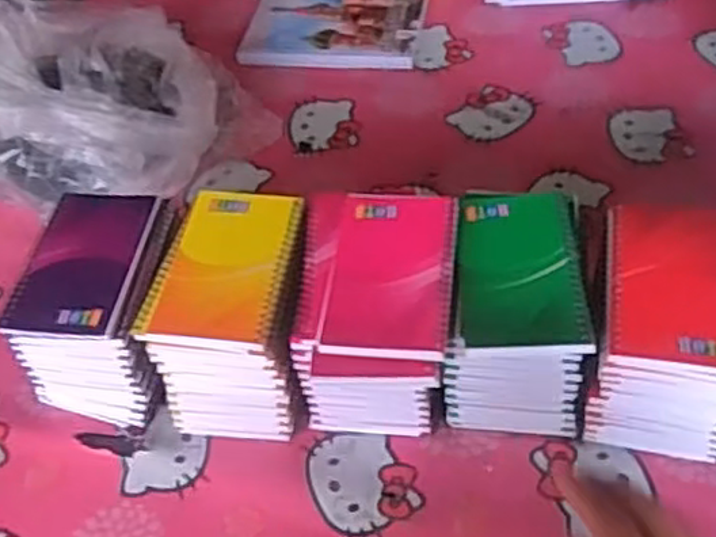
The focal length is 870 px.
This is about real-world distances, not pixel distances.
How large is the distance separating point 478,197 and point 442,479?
20.3 cm

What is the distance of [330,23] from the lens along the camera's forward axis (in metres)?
0.986

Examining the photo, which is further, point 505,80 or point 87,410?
point 505,80

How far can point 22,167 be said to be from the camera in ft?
2.663

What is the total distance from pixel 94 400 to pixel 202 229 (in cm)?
15.2

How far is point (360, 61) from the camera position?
3.122ft

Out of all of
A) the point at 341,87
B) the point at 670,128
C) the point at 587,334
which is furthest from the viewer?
the point at 341,87

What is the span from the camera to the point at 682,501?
60.1 centimetres

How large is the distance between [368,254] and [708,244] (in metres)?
0.230

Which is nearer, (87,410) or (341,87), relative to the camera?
(87,410)

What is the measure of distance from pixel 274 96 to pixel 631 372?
51.9 cm

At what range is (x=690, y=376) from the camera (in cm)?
54.4

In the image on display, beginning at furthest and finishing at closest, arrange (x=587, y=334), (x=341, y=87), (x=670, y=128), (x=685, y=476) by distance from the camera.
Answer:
(x=341, y=87)
(x=670, y=128)
(x=685, y=476)
(x=587, y=334)

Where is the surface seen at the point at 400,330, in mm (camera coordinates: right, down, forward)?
(28, 39, 562)

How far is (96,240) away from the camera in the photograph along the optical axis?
0.634m

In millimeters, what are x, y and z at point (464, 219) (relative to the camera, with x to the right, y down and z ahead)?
(77, -36, 622)

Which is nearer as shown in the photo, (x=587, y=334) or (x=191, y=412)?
(x=587, y=334)

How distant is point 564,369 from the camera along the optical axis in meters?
0.582

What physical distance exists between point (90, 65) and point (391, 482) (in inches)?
18.54

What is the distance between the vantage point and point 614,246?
60.1cm

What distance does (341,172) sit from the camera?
85.1 centimetres

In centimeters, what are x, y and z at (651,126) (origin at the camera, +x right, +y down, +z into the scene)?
(28.7, -13.9, 83.8)

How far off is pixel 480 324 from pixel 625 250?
11.7 centimetres
